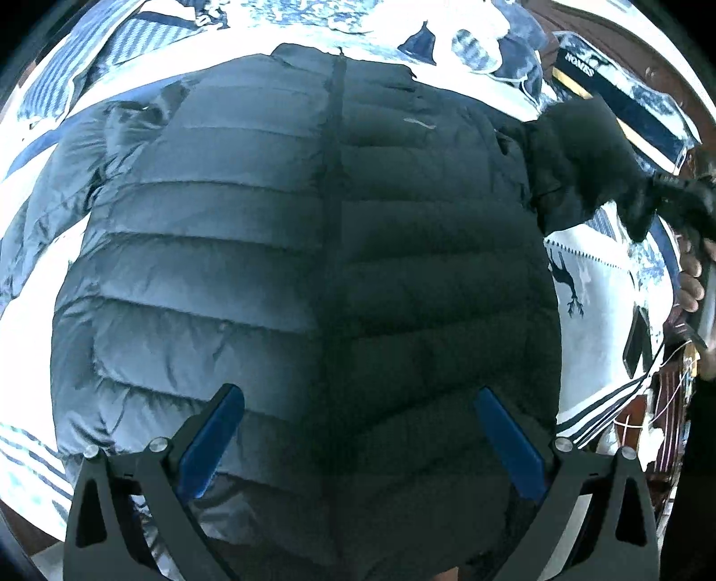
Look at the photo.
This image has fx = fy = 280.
Q1. What distance separates point column 436, row 183 from the camera in inches?
A1. 11.3

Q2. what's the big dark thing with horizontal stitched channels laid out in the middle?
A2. It's a quilted puffer jacket.

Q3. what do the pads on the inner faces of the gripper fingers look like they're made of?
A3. They look like a soft blue rubber or foam-like material.

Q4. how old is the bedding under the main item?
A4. Can't tell from a photo.

Q5. Find the depth of the large dark quilted puffer jacket at pixel column 313, row 277. Give it in inches.
A5. 8.8

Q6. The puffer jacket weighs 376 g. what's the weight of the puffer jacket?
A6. 376 g

